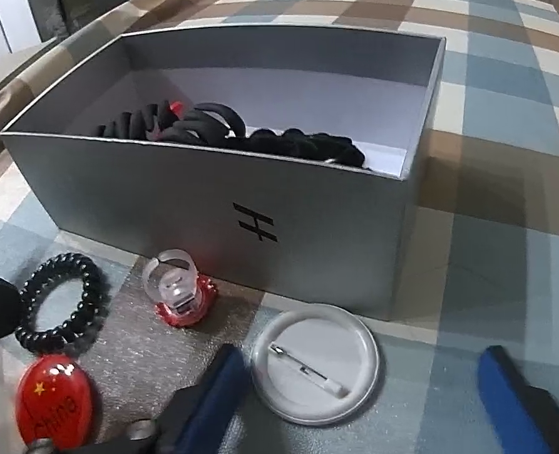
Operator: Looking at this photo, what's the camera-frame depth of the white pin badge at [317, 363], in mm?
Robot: Its depth is about 121 mm.
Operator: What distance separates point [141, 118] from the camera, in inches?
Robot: It's 6.3 in away.
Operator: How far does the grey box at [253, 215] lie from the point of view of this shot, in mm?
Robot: Roughly 111 mm.
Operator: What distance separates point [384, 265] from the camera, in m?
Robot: It's about 0.104 m away.
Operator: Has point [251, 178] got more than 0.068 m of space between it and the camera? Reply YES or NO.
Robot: YES.
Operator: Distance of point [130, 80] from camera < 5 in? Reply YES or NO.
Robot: NO.
